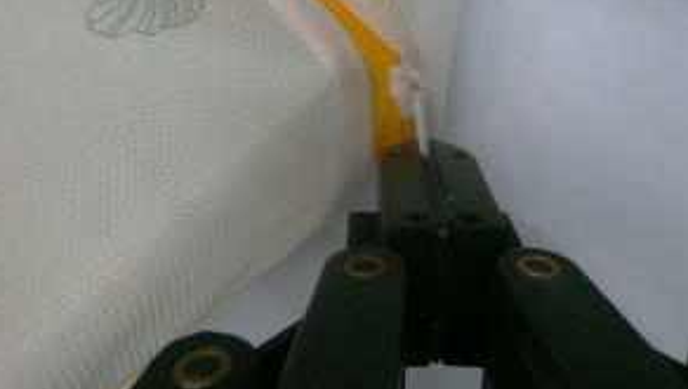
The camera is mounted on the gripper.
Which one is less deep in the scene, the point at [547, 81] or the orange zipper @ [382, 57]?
The orange zipper @ [382, 57] is nearer the lens.
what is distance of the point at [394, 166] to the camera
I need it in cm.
Roughly 10.4 centimeters.
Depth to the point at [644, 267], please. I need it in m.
0.134 meters or so.
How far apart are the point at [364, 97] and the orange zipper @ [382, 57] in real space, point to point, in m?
Roughly 0.011 meters in a straight line.
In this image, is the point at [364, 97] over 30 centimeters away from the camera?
no
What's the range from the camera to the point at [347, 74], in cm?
11.9 centimeters, roughly.
